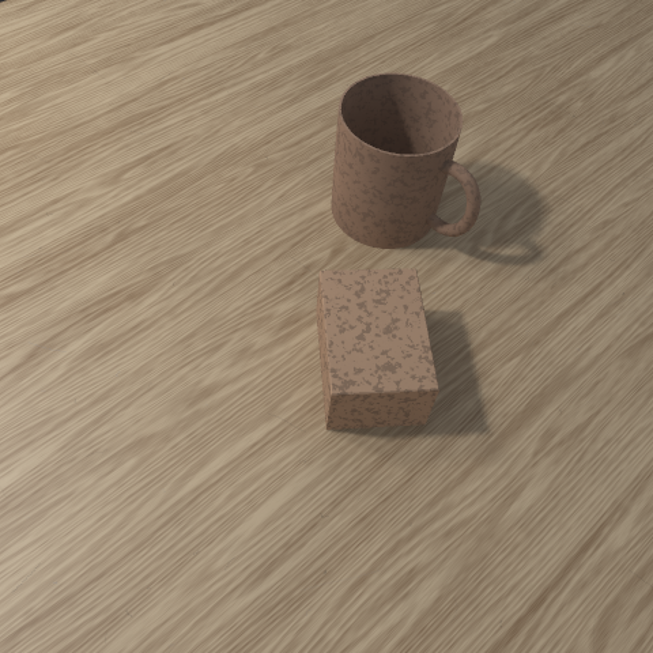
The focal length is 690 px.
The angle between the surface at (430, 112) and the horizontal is 90°.
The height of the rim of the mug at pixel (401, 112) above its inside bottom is 0.09 m.
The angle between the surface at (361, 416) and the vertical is 0°.
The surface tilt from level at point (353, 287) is 0°.
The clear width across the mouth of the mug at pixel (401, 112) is 0.09 m.
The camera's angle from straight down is 34°.
